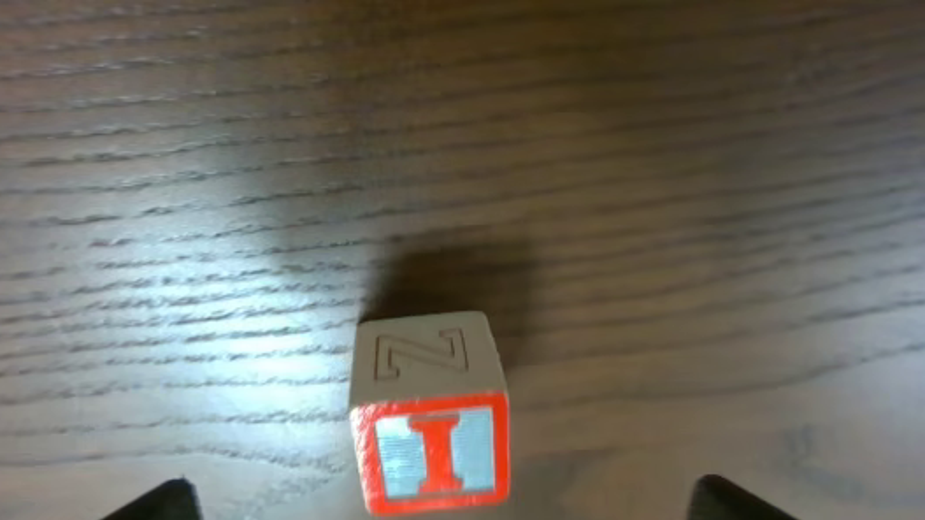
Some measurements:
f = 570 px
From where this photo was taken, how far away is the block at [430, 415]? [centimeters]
11 cm.
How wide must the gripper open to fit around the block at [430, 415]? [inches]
1 in.
